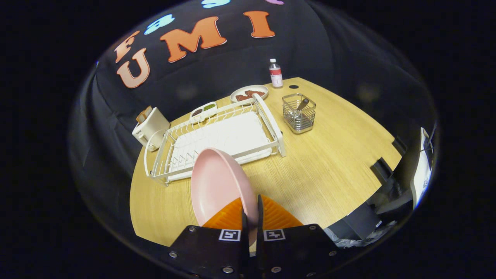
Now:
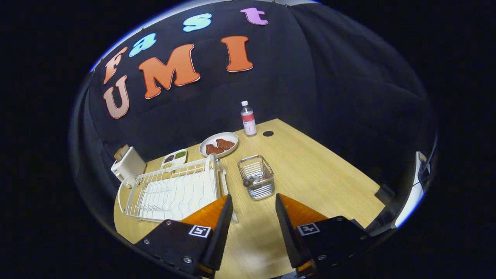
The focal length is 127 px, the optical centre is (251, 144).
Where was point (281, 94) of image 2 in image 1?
[301, 57]
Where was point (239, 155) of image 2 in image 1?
[271, 101]
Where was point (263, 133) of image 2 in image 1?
[289, 86]
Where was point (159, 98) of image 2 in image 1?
[183, 61]
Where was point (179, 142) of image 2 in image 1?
[202, 100]
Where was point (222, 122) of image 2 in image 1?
[247, 79]
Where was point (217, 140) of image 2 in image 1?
[246, 91]
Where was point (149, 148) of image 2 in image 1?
[172, 108]
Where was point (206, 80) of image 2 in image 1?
[232, 44]
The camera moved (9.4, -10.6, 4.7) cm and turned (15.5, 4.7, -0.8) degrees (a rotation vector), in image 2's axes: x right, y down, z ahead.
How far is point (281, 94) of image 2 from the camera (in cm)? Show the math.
Same point in image 1: (301, 57)
Lens distortion: too large to triangulate
Estimated depth ≈ 72.1 cm
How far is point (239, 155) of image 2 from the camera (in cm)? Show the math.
Same point in image 1: (271, 101)
Lens distortion: too large to triangulate
Estimated depth ≈ 50.2 cm
